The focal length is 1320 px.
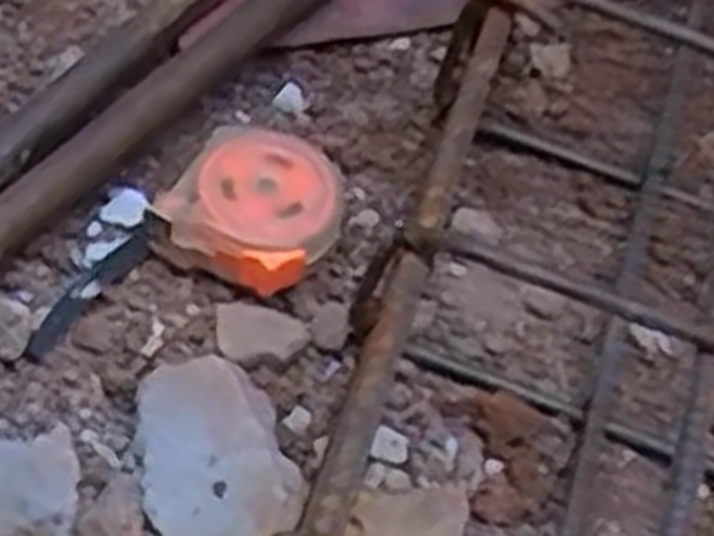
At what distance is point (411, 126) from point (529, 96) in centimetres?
7.0

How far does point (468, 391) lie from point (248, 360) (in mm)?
102

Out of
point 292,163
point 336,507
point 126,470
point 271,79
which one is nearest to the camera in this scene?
point 336,507

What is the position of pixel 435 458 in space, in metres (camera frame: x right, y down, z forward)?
(0.034, 0.085, 0.595)

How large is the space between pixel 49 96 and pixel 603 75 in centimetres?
30.6

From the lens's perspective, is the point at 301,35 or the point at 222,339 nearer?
the point at 222,339

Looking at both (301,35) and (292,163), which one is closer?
(292,163)

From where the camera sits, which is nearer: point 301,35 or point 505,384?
point 505,384

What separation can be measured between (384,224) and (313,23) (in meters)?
0.144

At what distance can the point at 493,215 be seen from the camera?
2.259 feet

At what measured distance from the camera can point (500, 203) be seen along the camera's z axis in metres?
0.691

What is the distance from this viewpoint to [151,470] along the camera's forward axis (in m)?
0.566

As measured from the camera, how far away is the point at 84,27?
0.745 metres

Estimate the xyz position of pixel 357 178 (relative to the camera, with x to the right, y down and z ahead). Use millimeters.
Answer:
(-1, -45, 684)

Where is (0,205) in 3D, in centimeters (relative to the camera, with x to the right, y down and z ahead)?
(-16.8, -3.0, 60.8)

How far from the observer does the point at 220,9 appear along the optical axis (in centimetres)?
72.7

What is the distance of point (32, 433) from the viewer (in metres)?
0.572

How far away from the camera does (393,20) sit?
75.8cm

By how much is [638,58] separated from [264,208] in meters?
0.255

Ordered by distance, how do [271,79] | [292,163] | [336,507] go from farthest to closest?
[271,79], [292,163], [336,507]

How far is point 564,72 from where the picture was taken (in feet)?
2.455

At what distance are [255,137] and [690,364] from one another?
23.4 centimetres

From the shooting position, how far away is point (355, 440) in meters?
0.472
